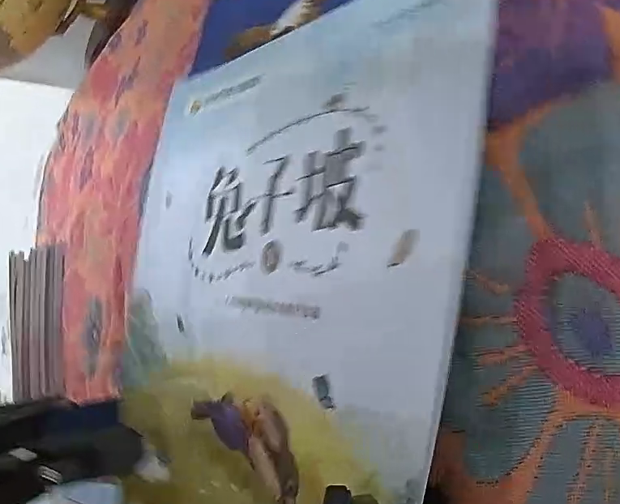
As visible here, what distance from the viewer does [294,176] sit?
0.551 feet

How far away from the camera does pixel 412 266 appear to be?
0.12 m

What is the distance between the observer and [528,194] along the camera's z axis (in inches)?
4.12

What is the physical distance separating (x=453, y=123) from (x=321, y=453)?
3.82 inches

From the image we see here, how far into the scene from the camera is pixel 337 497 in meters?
0.10

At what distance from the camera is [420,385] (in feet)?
0.38

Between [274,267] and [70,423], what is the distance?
0.13 metres

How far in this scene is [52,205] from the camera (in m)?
0.54

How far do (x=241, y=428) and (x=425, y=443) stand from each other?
0.08m

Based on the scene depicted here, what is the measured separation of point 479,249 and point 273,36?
14.0 centimetres

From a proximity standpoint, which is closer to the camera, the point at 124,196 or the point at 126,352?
the point at 126,352

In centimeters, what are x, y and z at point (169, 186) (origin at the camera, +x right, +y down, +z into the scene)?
(-7.0, -3.5, 24.3)

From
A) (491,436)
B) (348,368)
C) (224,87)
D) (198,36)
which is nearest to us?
(491,436)

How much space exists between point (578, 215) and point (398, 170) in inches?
2.04

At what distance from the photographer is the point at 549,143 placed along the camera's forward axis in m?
0.10

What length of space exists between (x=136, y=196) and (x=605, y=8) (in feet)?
0.89

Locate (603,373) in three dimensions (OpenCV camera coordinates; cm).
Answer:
(5.8, 2.2, 8.4)

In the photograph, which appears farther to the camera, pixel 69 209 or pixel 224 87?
pixel 69 209

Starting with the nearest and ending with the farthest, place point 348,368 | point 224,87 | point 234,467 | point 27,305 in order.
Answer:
point 348,368 → point 234,467 → point 224,87 → point 27,305

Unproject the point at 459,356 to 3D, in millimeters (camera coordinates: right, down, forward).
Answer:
(35, 24, 111)

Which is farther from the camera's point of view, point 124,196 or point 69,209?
point 69,209

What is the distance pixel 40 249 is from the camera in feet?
1.43

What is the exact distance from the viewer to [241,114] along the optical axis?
20.2 cm
